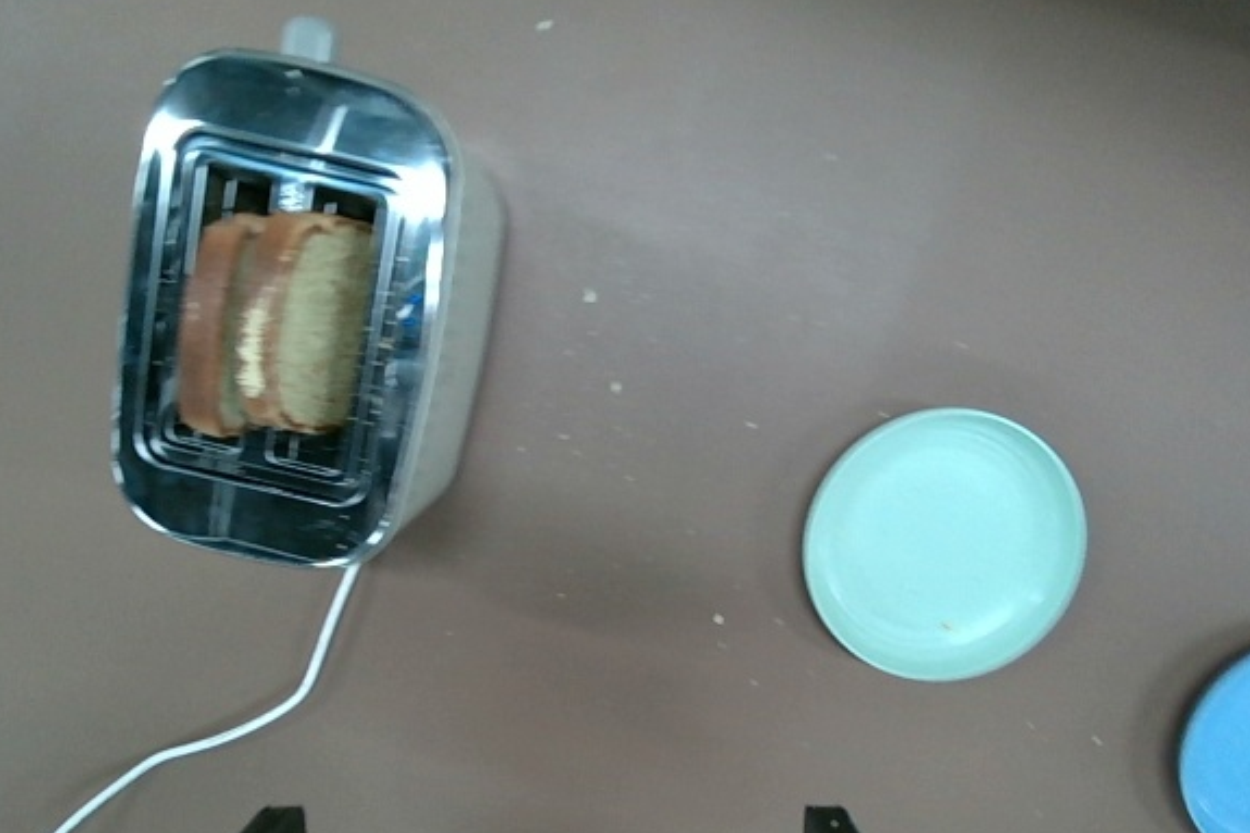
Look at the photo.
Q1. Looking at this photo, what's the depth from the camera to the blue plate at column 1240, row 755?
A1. 64.2 centimetres

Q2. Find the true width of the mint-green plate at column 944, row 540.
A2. 20.0 centimetres

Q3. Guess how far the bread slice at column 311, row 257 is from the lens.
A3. 38.8 centimetres

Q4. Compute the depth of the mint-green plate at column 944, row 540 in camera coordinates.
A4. 61.0 centimetres

